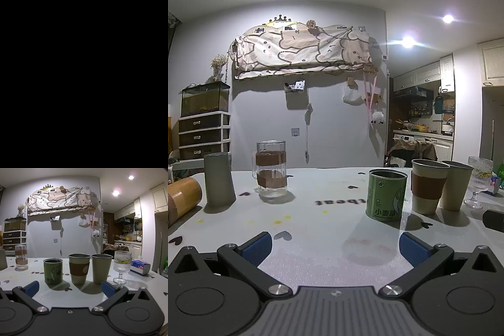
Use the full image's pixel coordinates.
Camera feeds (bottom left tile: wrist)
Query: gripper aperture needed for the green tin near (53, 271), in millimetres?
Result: The green tin near (53, 271): about 69 mm.
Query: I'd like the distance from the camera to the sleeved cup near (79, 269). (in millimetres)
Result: The sleeved cup near (79, 269) sits about 321 mm away.
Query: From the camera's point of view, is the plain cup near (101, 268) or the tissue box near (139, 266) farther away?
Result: The tissue box is deeper.
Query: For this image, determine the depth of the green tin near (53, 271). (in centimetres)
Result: Maybe 32.7 cm.
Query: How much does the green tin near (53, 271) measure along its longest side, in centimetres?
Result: That's around 10.3 cm.
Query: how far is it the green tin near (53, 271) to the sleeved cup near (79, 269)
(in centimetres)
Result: Estimated: 9.1 cm.
